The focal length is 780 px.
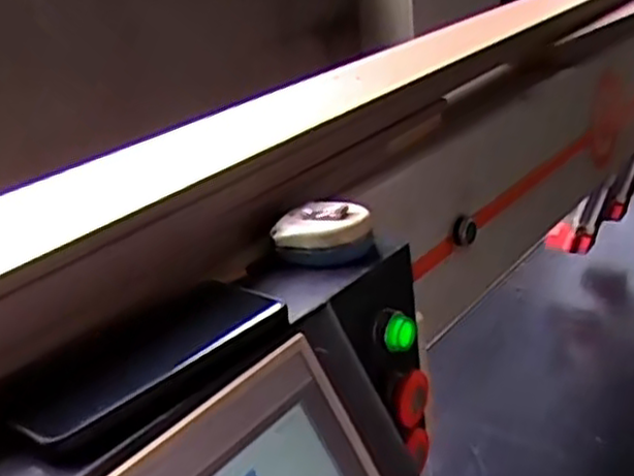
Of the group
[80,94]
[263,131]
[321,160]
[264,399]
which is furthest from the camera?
[80,94]

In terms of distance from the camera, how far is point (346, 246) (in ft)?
1.686

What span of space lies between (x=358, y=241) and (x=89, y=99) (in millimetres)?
1145

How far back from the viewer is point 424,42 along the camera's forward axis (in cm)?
108.6

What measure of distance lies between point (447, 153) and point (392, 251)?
357 mm

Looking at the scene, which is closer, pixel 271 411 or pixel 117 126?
pixel 271 411

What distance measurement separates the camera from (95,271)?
17.60 inches

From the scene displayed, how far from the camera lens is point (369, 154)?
0.665 m

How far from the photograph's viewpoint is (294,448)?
422 mm

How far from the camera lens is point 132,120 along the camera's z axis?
1.563 meters

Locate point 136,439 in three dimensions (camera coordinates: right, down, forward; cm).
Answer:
(-8.6, 9.6, 37.1)

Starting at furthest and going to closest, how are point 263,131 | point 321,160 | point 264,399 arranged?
point 263,131 > point 321,160 > point 264,399

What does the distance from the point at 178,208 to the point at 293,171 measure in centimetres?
12.7

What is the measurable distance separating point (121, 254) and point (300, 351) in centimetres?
12.1

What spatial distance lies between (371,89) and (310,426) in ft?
2.120

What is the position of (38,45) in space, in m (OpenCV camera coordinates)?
(-0.530, -0.366, 1.484)

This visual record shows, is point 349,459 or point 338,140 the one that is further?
point 338,140

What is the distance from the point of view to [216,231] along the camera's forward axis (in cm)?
51.7

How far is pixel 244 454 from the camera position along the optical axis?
398 mm

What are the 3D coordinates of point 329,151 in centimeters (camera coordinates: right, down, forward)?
(1.0, -7.0, 62.8)

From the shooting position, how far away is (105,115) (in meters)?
1.541

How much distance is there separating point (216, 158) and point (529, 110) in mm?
396

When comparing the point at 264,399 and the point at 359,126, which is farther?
the point at 359,126
